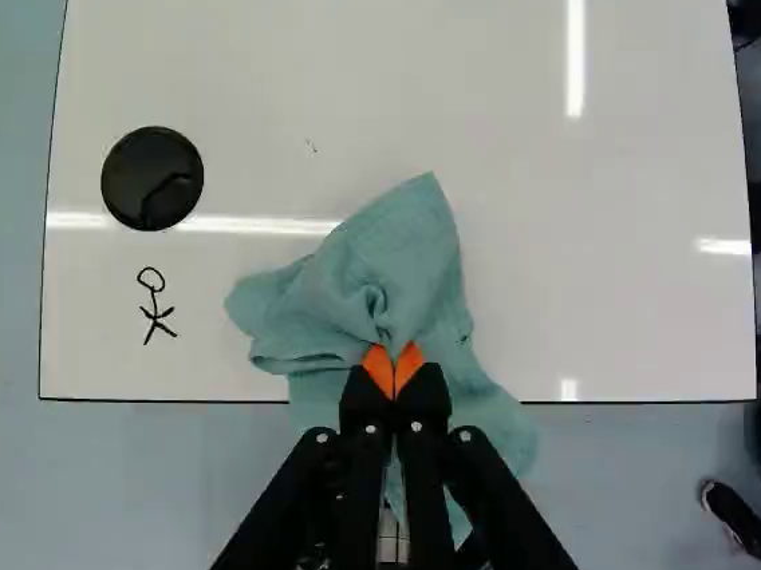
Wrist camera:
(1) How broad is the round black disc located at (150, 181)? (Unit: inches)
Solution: 3.5
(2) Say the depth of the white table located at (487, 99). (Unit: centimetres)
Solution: 27.0
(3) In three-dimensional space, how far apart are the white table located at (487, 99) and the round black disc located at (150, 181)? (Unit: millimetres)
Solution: 294
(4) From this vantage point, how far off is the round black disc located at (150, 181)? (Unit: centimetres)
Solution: 27.1
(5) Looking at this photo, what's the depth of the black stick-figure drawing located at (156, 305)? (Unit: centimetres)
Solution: 27.0
